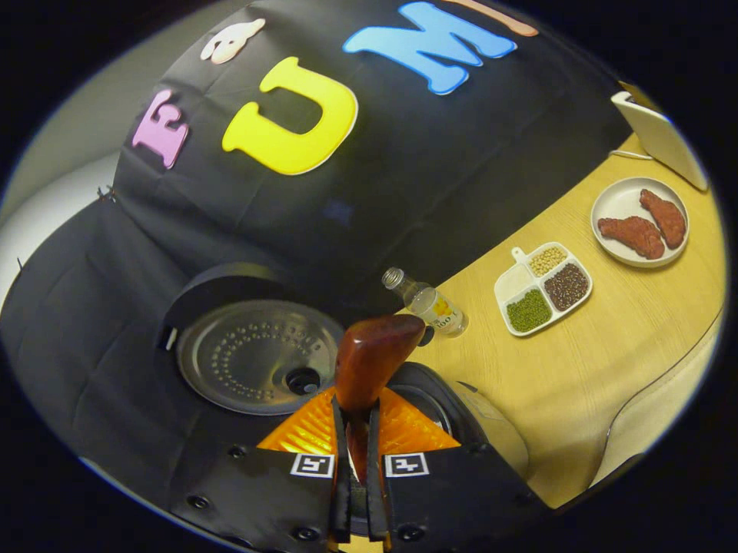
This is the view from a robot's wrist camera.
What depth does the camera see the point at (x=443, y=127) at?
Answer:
~39.2cm
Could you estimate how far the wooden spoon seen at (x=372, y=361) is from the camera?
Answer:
~8.5cm
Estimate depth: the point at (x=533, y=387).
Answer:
~24.5cm
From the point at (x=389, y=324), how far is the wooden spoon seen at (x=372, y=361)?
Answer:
~1.7cm
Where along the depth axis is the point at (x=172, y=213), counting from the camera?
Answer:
~52.9cm
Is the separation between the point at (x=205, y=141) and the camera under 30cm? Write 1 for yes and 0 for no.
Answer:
0
